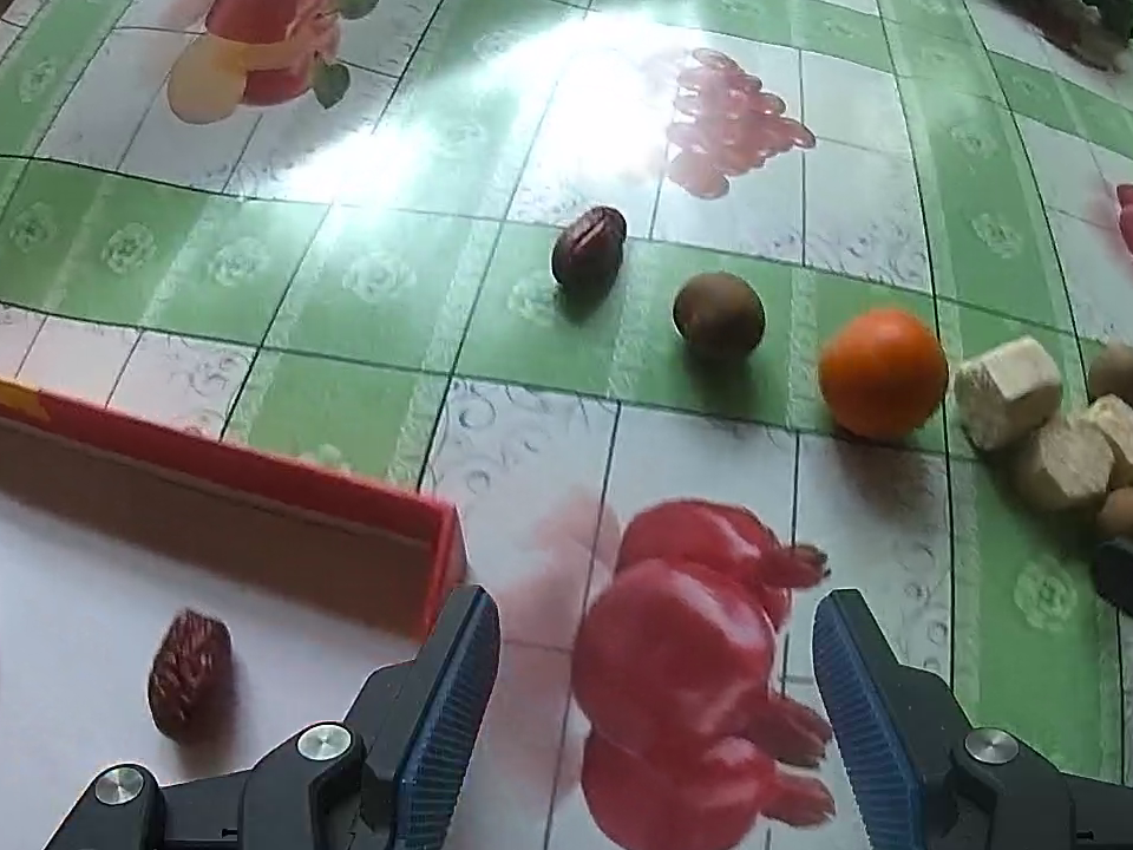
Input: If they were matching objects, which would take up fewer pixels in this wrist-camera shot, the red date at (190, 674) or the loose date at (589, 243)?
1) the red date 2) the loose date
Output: 2
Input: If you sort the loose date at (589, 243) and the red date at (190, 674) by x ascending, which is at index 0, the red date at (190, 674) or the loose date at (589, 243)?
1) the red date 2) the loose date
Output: 1
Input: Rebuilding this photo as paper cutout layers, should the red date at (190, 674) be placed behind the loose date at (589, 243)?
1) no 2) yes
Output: 1
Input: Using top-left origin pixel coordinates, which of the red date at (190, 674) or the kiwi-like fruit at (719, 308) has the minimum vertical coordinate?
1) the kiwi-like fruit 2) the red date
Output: 1
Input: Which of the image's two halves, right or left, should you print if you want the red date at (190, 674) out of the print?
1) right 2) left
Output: 1
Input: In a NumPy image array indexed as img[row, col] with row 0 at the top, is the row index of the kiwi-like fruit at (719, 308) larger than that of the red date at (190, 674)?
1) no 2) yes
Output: 1
